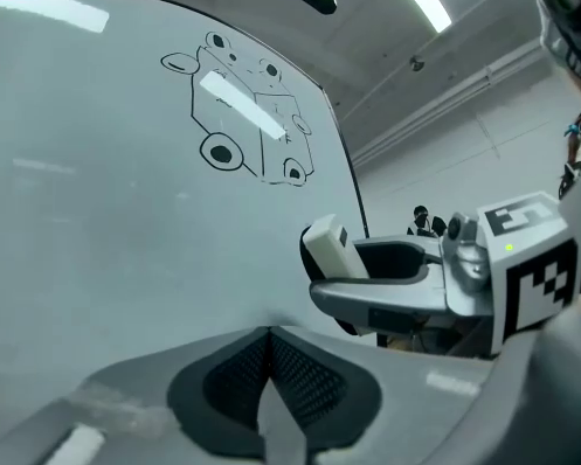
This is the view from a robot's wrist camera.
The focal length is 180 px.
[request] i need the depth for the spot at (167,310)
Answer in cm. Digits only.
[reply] 10.6
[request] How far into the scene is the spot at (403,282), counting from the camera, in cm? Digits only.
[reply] 11.1
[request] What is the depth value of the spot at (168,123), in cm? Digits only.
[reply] 13.0
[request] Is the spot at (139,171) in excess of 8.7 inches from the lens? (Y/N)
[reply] N
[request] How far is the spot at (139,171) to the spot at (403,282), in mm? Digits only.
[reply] 217
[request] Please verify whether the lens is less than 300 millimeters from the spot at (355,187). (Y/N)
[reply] N
